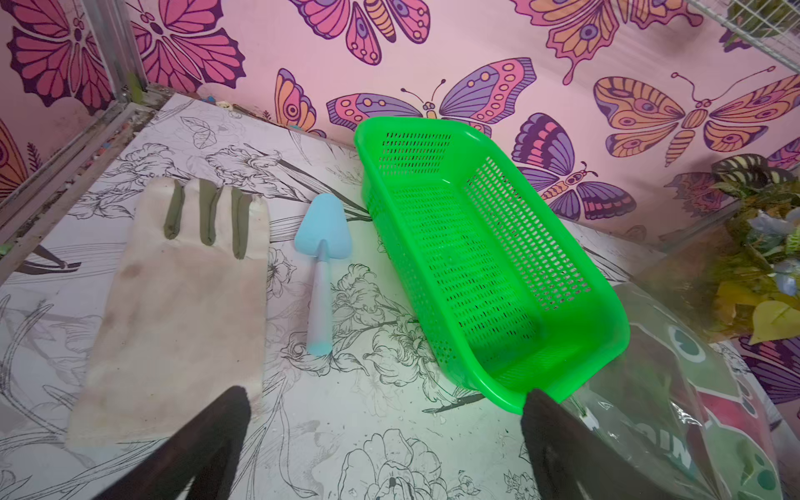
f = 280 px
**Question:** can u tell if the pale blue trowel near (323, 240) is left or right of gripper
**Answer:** left

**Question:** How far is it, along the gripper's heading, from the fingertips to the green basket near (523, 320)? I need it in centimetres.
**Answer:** 25.7

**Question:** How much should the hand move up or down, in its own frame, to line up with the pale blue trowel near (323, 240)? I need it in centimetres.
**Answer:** down 7.0

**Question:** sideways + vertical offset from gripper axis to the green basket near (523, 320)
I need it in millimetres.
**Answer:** right 200 / down 189

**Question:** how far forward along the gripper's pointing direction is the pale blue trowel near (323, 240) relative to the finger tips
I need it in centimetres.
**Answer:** 26.1

